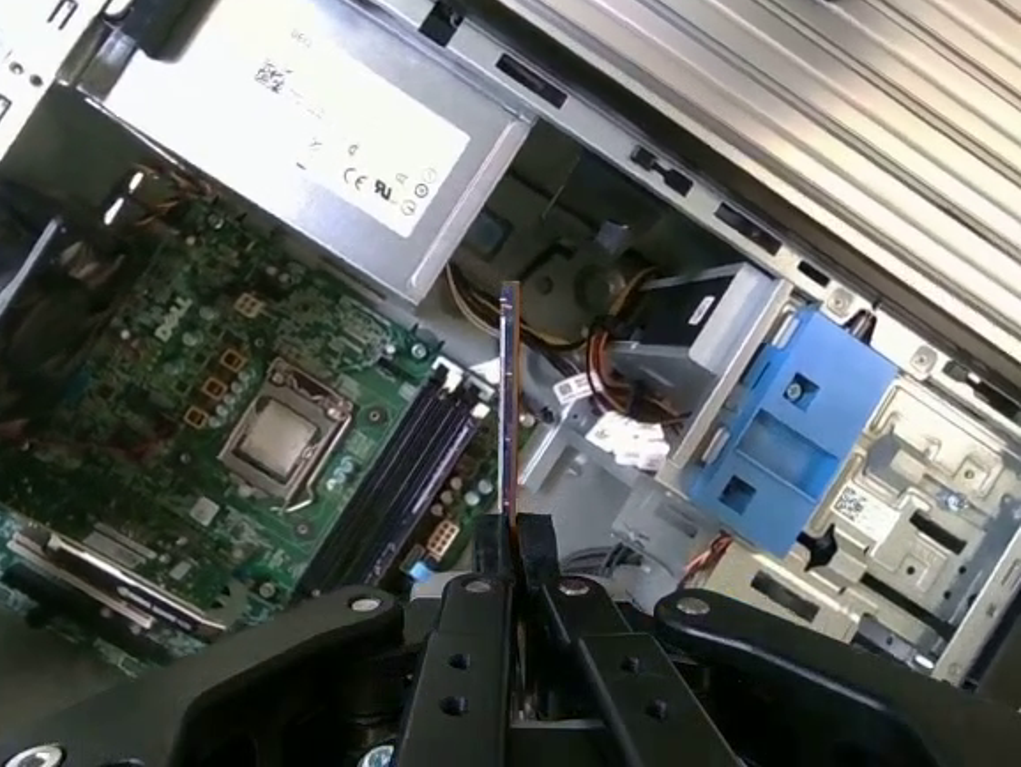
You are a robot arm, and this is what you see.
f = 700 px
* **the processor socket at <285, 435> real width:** 5 cm.
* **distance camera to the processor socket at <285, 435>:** 38 cm.
